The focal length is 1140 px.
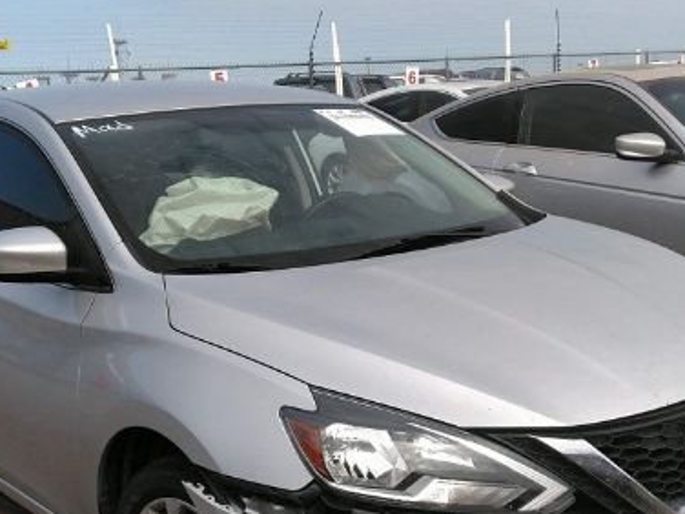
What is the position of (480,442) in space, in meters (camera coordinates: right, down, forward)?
(0.30, 0.40, 2.43)

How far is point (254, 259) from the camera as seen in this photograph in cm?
324

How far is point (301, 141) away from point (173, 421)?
4.79 ft

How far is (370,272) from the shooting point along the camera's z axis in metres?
3.16

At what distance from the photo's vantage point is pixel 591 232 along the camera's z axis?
3.80m

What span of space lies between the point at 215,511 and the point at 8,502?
220 centimetres

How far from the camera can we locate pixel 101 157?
140 inches

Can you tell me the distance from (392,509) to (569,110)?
16.8 feet

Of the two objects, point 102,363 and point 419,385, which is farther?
point 102,363

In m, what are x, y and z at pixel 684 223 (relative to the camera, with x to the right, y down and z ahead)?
(1.91, -0.18, 6.41)

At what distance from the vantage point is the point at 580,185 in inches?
271

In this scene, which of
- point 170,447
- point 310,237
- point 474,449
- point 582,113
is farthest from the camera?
point 582,113

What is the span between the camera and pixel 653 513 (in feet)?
8.15

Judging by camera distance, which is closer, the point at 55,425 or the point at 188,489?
the point at 188,489

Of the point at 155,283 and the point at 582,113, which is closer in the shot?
the point at 155,283

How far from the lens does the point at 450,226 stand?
366cm

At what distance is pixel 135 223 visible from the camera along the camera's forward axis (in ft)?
10.9

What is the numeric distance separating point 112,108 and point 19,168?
0.37 metres

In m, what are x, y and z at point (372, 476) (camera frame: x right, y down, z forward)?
(0.06, 0.47, 2.42)

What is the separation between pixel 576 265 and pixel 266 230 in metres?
0.92

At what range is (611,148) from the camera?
6.85 m

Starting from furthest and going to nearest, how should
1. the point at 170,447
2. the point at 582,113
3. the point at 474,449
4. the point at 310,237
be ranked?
the point at 582,113, the point at 310,237, the point at 170,447, the point at 474,449

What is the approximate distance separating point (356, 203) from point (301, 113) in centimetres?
59
